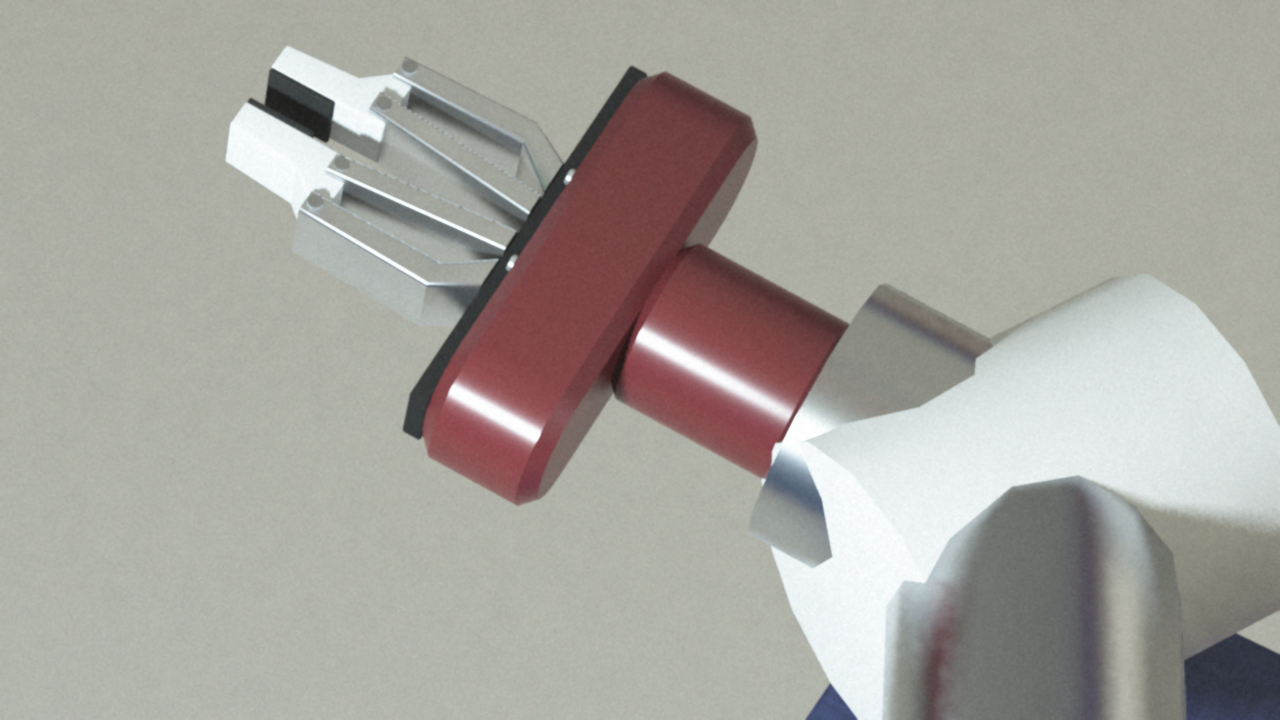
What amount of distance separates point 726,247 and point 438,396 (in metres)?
1.265

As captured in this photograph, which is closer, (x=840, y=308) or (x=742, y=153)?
(x=742, y=153)

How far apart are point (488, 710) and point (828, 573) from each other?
1084 millimetres

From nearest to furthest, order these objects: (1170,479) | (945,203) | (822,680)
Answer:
(1170,479) → (822,680) → (945,203)

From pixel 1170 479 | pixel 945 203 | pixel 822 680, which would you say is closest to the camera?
pixel 1170 479

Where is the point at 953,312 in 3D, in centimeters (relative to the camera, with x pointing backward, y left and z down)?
(-275.6, -15.9, -2.4)

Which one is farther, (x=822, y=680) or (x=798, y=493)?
(x=822, y=680)

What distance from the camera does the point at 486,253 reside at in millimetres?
1552

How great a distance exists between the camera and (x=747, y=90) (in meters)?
2.840

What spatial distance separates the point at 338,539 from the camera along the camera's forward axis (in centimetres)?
266.3

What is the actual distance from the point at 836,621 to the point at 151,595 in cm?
113.5

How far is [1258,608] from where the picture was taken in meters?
1.537

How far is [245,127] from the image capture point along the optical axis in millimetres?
1558

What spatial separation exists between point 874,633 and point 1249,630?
1.146 m

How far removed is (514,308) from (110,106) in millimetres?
1327

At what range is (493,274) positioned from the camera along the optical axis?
5.068 feet

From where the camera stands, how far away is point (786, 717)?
2606mm

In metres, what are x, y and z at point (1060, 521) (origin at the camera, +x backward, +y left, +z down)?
(-1.473, -0.114, 0.044)

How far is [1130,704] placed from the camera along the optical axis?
4.641 ft

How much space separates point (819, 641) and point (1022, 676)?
0.158 meters

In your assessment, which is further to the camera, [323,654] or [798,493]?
[323,654]

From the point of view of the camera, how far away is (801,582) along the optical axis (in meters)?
1.556

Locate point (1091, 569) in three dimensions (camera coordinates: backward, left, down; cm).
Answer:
(-145.7, -12.1, 5.6)
